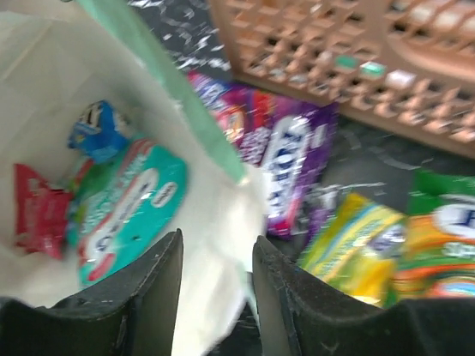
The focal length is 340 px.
is the small packet at 452,250 on the right of the claw? Answer yes or no.
Yes.
Toward the teal packet at 128,196: must the small packet at 452,250 shift left or right in the frame?
Left.
When the teal packet at 128,196 is moved to the small packet at 452,250, is the motion up or down in the image?
Down.
